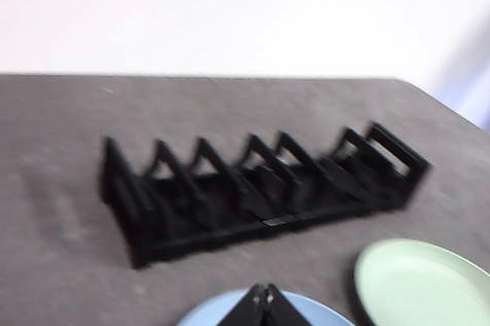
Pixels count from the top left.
Specify the displacement of the fingertips to the green plate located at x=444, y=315, resolved along the gripper's left-right, up-down and forward-back axes. Report lengths in inches. A rough figure will do. Reply in plain English. Should be 8 inches to the right, 9 inches down and 13 inches forward.
